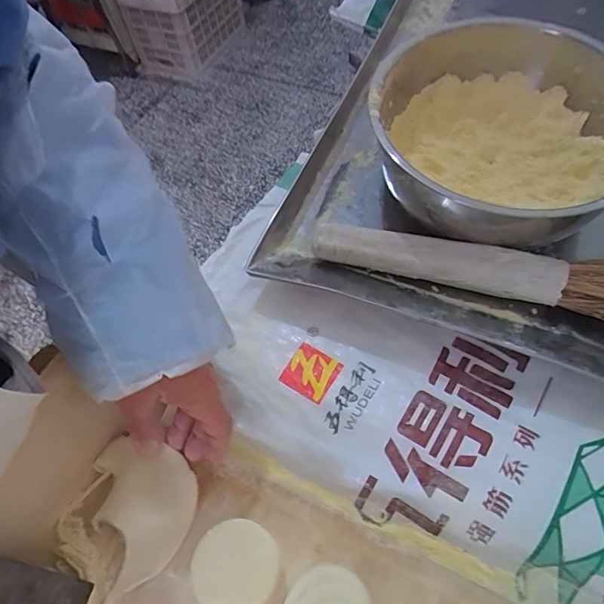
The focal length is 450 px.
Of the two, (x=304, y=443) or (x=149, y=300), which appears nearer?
(x=149, y=300)

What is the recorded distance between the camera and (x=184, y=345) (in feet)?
0.96

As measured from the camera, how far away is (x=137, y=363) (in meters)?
0.28

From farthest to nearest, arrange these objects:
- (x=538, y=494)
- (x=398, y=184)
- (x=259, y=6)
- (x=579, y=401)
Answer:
(x=259, y=6), (x=398, y=184), (x=579, y=401), (x=538, y=494)

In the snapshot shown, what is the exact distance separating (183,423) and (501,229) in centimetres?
32.4

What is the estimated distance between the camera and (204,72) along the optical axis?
7.158ft

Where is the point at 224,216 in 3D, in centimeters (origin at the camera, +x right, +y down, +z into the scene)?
(-29.4, -32.2, 177.0)

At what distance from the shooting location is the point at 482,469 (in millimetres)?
341

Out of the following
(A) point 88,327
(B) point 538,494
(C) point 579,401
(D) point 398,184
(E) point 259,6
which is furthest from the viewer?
(E) point 259,6

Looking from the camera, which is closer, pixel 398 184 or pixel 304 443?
pixel 304 443

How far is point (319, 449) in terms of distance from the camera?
0.38 metres

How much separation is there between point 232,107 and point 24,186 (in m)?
1.96

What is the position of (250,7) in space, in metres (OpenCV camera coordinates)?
(-0.244, -1.422, 2.301)

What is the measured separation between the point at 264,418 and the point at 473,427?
178 mm

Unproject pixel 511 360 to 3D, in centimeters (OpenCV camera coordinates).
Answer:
(18.3, 5.1, 38.7)

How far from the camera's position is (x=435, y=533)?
34.8cm

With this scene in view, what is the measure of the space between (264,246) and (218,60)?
6.956ft

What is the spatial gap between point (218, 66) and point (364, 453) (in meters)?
2.26

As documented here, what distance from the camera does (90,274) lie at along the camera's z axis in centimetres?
28.3

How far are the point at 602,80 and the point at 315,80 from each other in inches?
73.08

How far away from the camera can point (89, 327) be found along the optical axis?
283 mm

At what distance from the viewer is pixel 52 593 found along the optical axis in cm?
31.6

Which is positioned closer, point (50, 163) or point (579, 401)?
point (50, 163)
